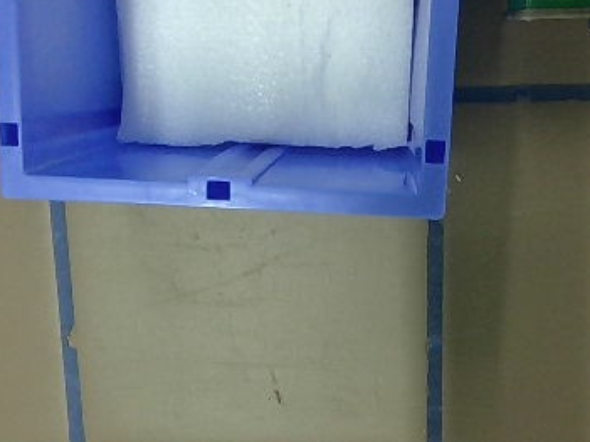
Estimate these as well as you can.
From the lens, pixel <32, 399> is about 522 mm away.
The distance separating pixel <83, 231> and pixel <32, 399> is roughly 122 mm.
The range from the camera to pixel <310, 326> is 494 mm.
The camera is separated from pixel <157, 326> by 504 mm.
